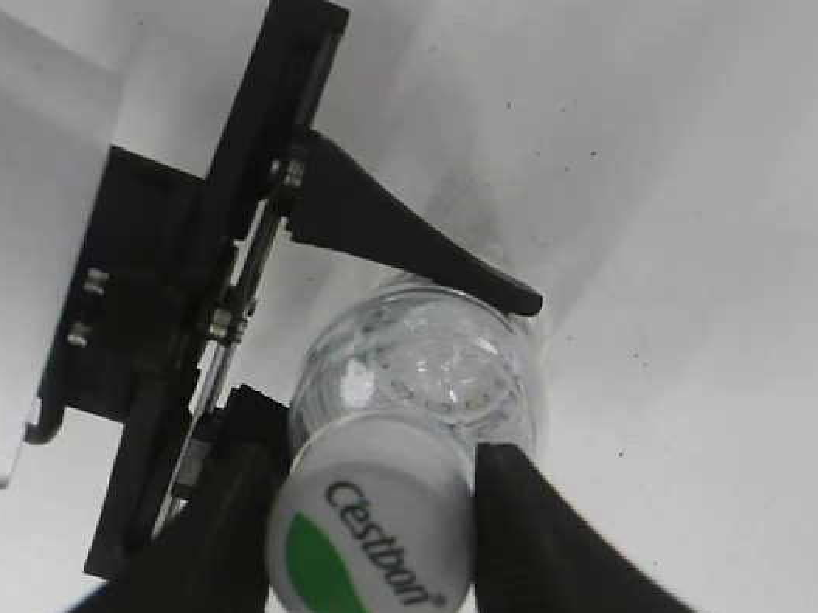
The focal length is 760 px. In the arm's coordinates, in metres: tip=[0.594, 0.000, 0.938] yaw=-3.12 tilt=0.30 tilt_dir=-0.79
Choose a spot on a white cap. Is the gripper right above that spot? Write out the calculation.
White cap: pixel (371, 537)
Where the gripper would land: (375, 503)
Offset right in the picture ≈ 0.003 m
Offset up in the picture ≈ 0.002 m
Picture right, in the arm's axes = (cos(yaw), sin(yaw)) = (cos(-3.12), sin(-3.12)) = (-1.000, -0.022)
Picture up, in the arm's axes = (-sin(yaw), cos(yaw)) = (0.022, -1.000)
Move = offset right · picture right + offset up · picture up = 0.003 · (-1.000, -0.022) + 0.002 · (0.022, -1.000) = (-0.003, -0.002) m
Target = tip + move = (0.594, 0.000) + (-0.003, -0.002) = (0.591, -0.002) m
Length of the move = √((-0.003)² + (-0.002)²) = 0.004 m
Lined up (within 0.02 m)? 0.004 < 0.02, so yes
